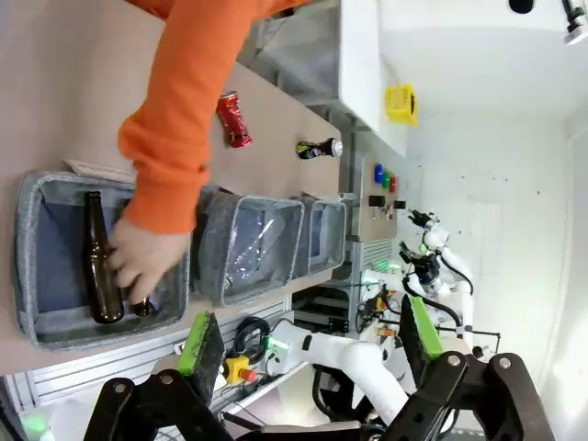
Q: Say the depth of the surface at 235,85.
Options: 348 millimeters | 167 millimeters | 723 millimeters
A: 723 millimeters
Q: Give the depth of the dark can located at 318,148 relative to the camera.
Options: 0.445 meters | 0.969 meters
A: 0.969 meters
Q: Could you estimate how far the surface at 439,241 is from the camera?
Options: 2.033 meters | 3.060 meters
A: 2.033 meters
